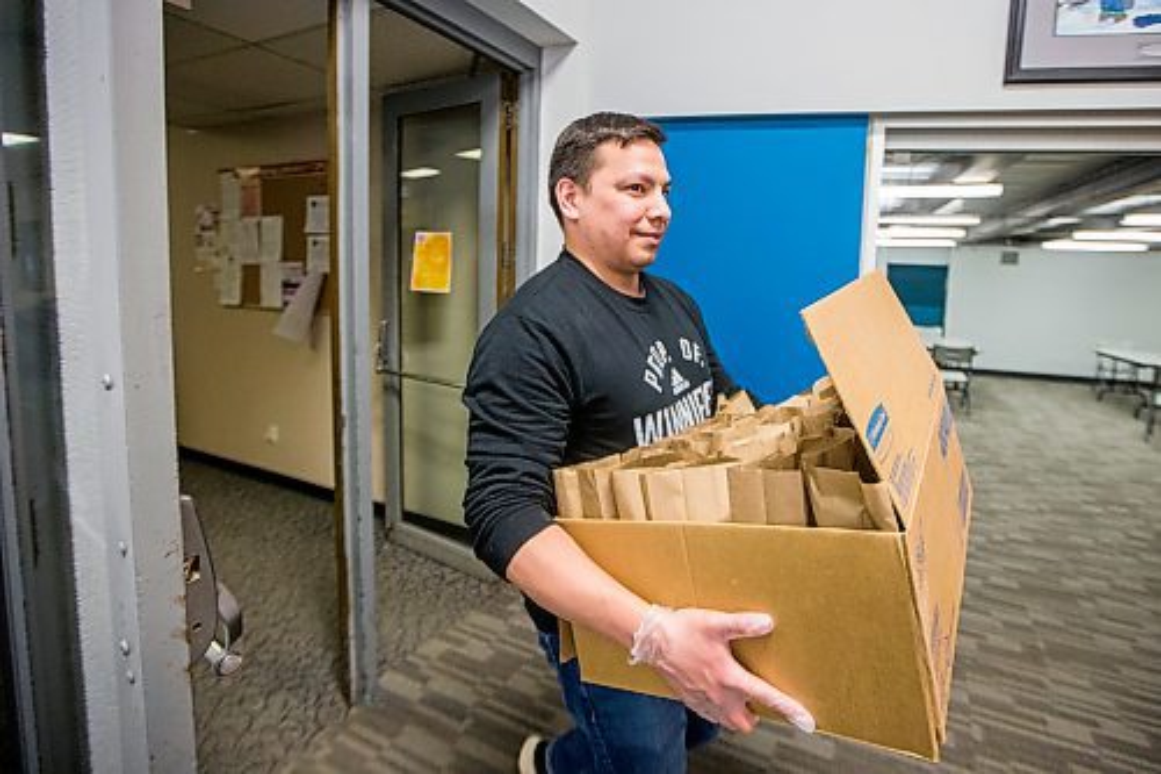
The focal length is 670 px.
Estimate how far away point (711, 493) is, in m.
0.688
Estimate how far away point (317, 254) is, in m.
3.383
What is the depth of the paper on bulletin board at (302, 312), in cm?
342.4
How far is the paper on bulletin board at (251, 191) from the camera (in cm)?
364.6
